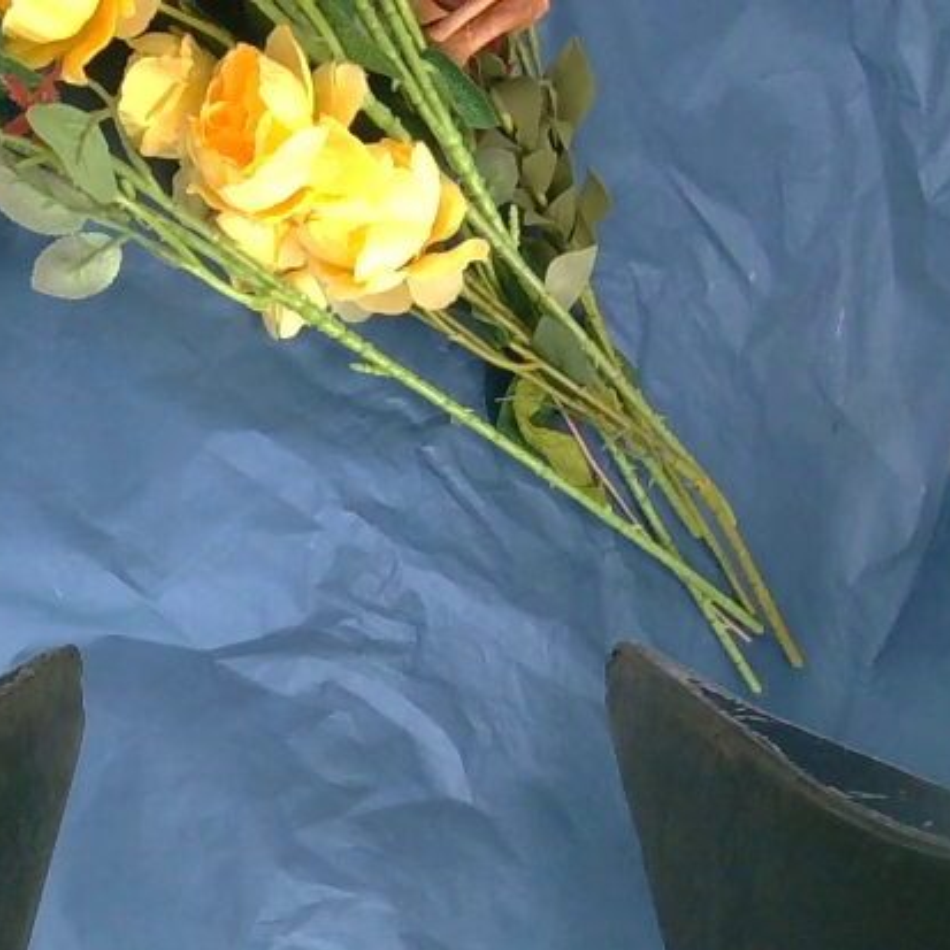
If I rotate the picture 270 degrees clockwise, is the gripper below or above the yellow rose at pixel (166, 79)?
1: above 2: below
1: above
If the yellow rose at pixel (166, 79) slid a bit leftward in the camera's view, would the room between it and the gripper become smaller or larger?
1: smaller 2: larger
2: larger
